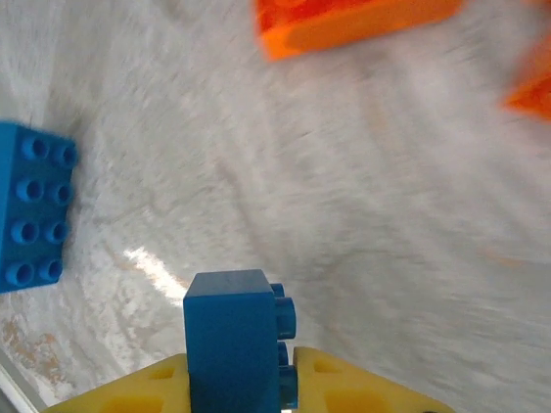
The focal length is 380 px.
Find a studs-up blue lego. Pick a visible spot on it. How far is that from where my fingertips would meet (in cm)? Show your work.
Where the fingertips would meet: at (243, 372), depth ≈ 9.3 cm
Studs-up blue lego: at (21, 192), depth ≈ 14.1 cm
Forward = object depth - fingertip depth = 14.1 - 9.3 = 4.8 cm
Right of the fingertips ≈ -8.2 cm
Down from the fingertips ≈ -4.8 cm
Total distance = √(forward² + right² + down²) = √(4.8² + (-8.2)² + (-4.8)²) = 10.6 cm
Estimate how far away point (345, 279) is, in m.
0.135
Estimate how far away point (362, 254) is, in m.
0.134
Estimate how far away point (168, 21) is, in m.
0.155
